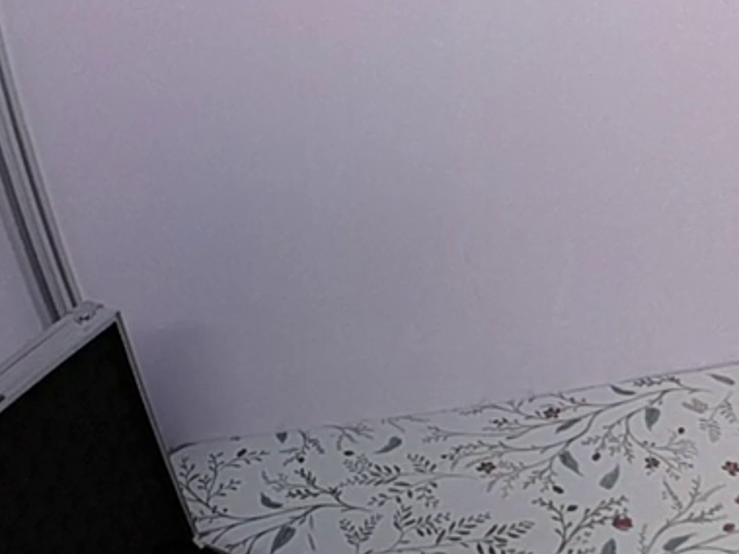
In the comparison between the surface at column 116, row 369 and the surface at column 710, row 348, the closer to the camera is the surface at column 116, row 369.
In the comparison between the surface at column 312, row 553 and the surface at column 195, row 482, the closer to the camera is the surface at column 312, row 553.
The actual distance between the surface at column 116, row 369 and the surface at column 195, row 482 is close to 243 mm.
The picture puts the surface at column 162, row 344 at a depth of 577 mm.
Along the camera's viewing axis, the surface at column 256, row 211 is 528 mm out.
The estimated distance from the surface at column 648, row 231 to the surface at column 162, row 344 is 441 mm.
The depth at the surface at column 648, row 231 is 543 mm.
